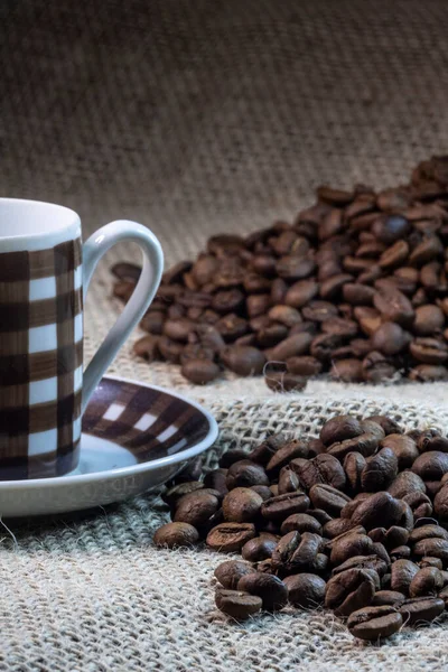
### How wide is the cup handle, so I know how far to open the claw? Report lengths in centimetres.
1.6

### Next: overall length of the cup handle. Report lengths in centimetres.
4.4

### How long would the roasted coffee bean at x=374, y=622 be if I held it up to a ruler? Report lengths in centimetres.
1.1

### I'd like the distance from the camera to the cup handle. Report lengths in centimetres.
39.7

